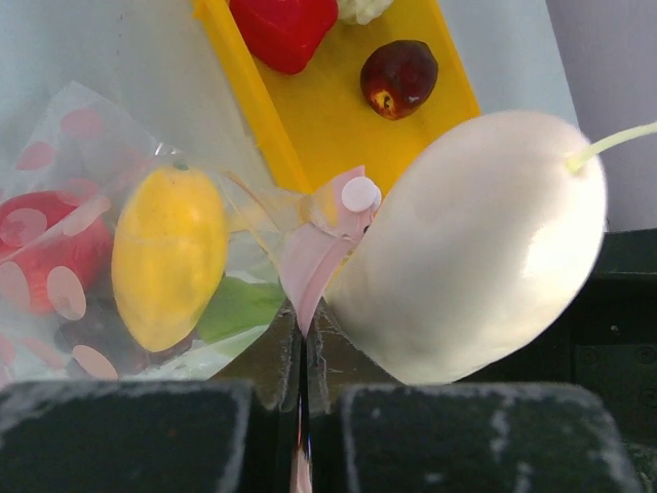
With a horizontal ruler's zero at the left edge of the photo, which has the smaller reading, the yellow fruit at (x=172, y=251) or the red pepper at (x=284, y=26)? the yellow fruit
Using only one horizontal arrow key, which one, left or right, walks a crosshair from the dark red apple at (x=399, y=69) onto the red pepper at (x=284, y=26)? left
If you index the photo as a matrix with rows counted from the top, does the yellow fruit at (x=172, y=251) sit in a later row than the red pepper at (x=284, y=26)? yes
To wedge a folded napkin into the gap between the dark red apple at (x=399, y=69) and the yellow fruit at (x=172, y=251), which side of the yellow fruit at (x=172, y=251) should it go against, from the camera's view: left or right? right
